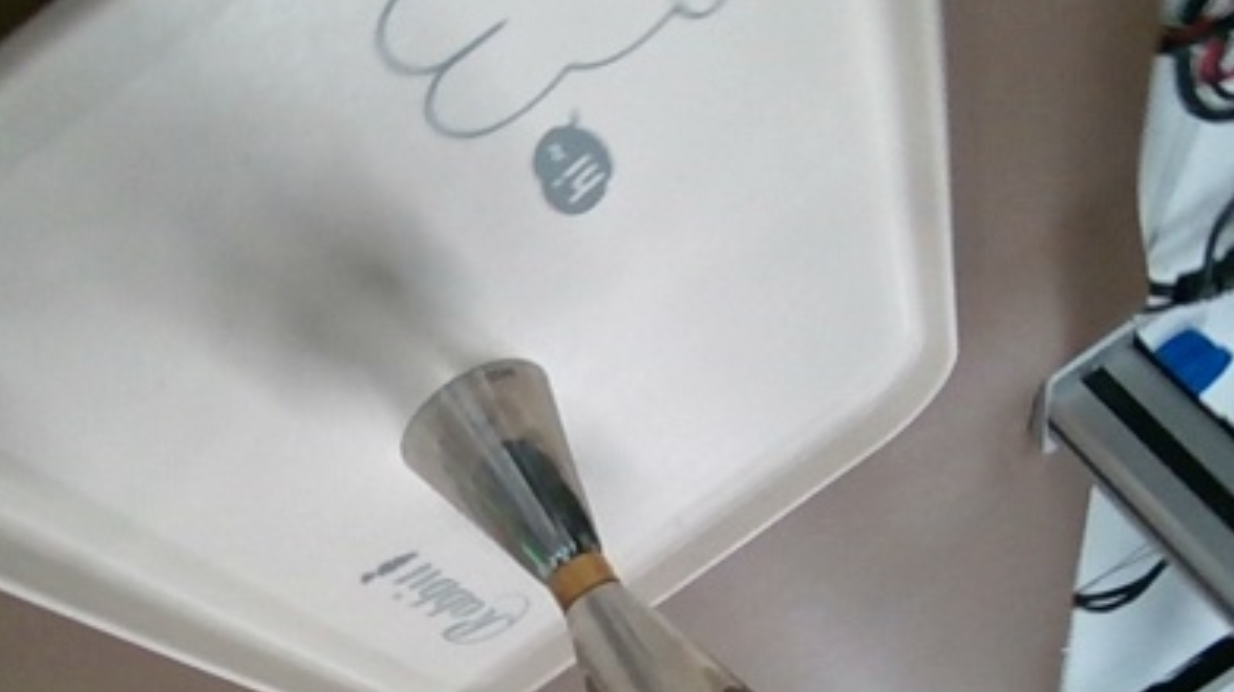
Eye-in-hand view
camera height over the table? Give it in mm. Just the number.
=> 162
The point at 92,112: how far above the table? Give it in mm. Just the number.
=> 0
